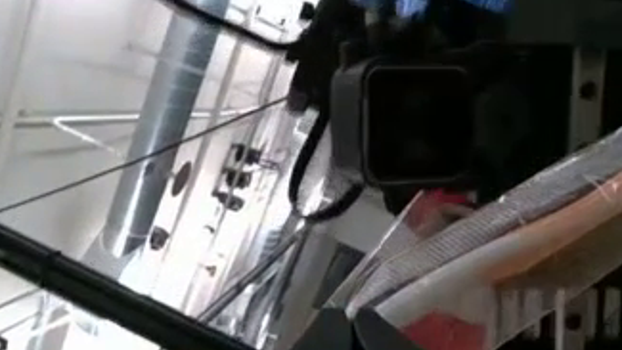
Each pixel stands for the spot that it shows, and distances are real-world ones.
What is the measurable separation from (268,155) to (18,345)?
2.391 metres

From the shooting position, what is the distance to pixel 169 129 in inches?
149.13

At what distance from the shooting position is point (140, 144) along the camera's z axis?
3.775 m

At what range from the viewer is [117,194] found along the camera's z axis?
3.835m

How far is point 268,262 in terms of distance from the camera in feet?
17.249

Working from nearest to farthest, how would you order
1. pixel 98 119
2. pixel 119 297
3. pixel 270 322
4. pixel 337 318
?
pixel 337 318, pixel 119 297, pixel 98 119, pixel 270 322

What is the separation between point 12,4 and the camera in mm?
2688

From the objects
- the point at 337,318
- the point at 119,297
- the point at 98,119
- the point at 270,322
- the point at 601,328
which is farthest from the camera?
the point at 270,322

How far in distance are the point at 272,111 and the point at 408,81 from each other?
4.995 metres

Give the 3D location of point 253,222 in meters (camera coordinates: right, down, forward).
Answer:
(-0.474, 0.398, 5.078)

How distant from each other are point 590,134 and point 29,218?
138.51 inches

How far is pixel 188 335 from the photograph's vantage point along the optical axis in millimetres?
620

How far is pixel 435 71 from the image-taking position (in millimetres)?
235

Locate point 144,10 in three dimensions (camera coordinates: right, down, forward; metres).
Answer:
(-0.986, -0.965, 3.719)

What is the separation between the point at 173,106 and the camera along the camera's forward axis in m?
3.767

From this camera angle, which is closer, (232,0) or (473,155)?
(473,155)

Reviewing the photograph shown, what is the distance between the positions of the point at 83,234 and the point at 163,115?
36.25 inches

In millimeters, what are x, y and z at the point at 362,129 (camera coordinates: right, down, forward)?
(19, -16, 232)

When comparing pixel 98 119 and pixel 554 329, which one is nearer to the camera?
pixel 554 329

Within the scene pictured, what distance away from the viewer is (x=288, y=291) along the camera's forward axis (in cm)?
522.6

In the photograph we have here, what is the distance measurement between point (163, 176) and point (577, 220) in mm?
3884

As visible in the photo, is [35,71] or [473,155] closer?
[473,155]

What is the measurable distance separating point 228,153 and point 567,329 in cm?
482.0
